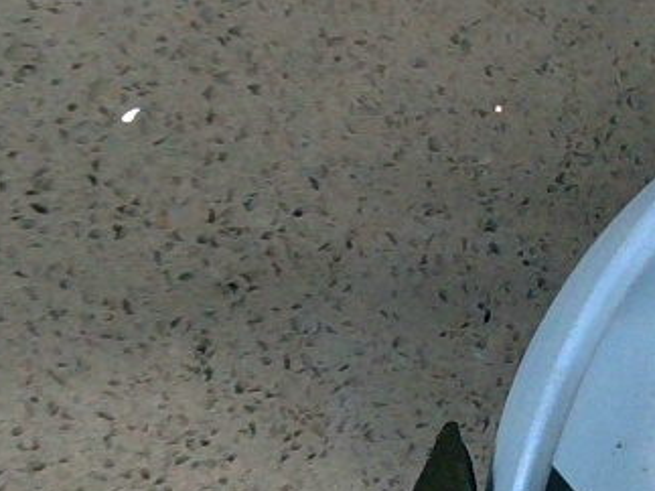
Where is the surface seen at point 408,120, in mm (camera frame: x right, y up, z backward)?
(17, 26, -173)

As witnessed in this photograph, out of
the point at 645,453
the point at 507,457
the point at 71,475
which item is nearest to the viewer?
the point at 507,457

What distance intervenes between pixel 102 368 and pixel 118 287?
0.62 inches

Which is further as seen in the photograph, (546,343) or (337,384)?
(337,384)

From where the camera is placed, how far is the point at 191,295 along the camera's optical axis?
16.2cm

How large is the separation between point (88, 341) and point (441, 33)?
97 millimetres

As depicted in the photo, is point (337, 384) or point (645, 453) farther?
point (337, 384)

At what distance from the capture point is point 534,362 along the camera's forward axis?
0.266 feet

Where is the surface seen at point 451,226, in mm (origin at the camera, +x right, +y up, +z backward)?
(27, 4, -172)

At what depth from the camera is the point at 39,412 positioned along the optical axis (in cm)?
15.5

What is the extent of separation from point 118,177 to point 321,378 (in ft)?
0.184

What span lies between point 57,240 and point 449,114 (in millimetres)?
83

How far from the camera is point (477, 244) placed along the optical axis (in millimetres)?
172

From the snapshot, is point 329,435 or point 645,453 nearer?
point 645,453

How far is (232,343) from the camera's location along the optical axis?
0.531 ft

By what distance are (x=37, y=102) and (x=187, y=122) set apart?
0.092 ft

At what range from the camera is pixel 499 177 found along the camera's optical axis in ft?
0.572

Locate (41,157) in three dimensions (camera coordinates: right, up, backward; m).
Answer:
(-0.054, 0.017, -0.160)

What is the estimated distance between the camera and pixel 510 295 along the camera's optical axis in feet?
0.564

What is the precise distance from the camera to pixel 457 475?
0.275 ft

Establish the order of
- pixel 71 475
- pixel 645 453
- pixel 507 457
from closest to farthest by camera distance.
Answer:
pixel 507 457, pixel 645 453, pixel 71 475

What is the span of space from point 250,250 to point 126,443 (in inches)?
1.74

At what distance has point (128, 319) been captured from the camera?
15.9 cm
